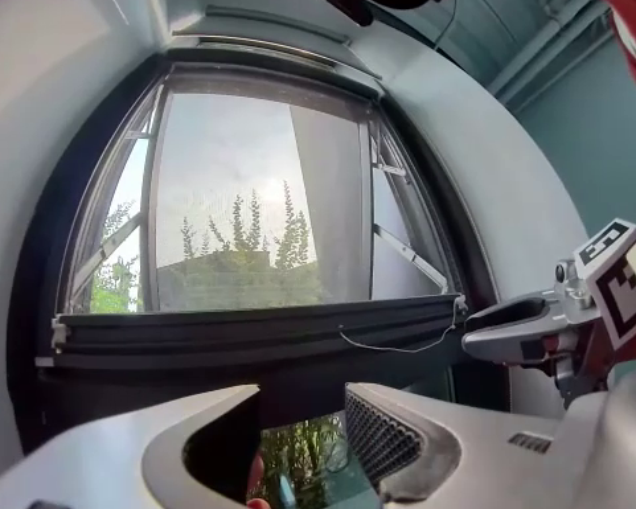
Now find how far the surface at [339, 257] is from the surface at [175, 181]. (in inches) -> 21.2
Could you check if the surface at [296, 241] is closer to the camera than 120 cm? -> yes
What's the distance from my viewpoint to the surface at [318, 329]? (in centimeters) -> 21.8
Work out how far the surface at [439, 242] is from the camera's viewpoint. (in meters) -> 0.430
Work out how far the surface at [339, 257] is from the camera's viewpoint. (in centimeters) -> 67.3
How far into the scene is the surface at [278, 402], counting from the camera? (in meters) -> 0.175
